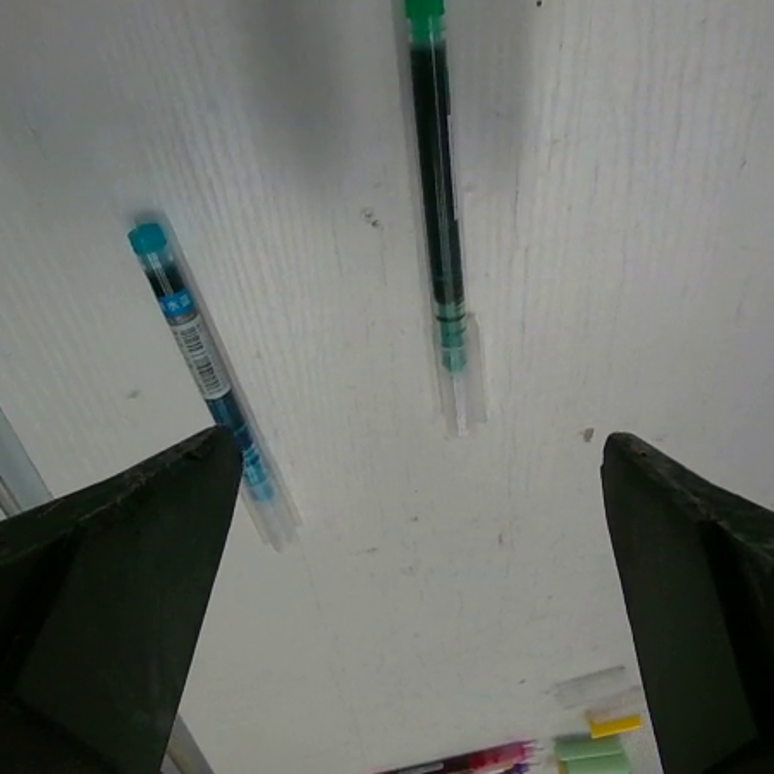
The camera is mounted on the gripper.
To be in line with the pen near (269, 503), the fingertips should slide 6.1cm to the left.
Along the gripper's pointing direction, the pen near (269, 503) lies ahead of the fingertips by 4.2cm.
